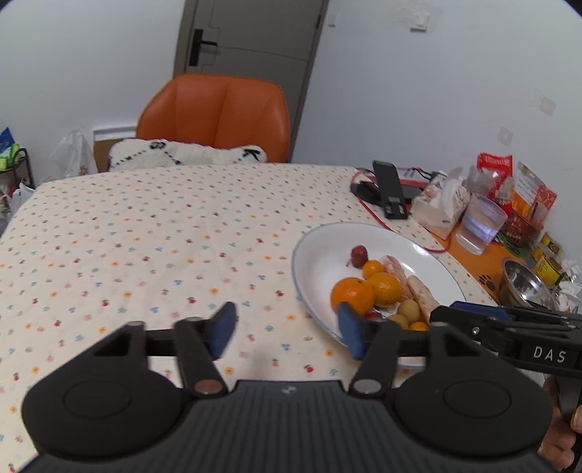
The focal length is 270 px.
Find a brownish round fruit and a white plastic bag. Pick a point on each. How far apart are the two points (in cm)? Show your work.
Brownish round fruit: pixel (354, 291), depth ≈ 24.3 cm
White plastic bag: pixel (71, 158), depth ≈ 105.8 cm
Difference in the image plane ≈ 133.1 cm
Depth difference = 105.8 − 24.3 = 81.5 cm
Total distance = √(difference in the image plane² + depth difference²) = √(133.1² + 81.5²) = 156.1 cm
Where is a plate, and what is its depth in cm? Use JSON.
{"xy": [320, 258], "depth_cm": 30.1}
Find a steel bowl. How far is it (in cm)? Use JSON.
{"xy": [518, 281], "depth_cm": 34.3}
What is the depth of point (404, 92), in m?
0.975
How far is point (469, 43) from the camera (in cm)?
62.3
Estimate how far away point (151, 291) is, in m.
0.239
